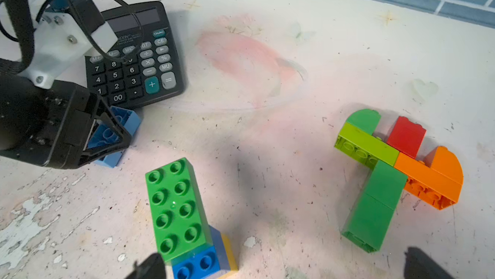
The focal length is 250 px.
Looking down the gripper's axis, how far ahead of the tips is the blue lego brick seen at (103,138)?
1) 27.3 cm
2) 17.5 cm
2)
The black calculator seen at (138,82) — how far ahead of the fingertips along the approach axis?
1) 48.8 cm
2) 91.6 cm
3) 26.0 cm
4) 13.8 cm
3)
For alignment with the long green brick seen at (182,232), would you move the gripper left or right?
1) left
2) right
1)
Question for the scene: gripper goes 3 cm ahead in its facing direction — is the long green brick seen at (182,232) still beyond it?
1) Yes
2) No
1)
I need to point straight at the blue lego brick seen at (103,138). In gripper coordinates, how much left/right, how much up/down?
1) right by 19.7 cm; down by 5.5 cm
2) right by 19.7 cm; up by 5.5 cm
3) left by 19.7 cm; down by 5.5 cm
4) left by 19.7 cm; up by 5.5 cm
3)
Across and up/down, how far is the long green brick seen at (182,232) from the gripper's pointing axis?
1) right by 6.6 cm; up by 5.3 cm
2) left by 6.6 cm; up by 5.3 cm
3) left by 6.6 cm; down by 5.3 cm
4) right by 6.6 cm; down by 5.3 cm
3)
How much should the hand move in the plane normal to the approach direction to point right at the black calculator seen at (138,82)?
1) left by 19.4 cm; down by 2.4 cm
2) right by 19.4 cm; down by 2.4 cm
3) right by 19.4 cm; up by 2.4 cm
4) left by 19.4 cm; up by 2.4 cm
1)
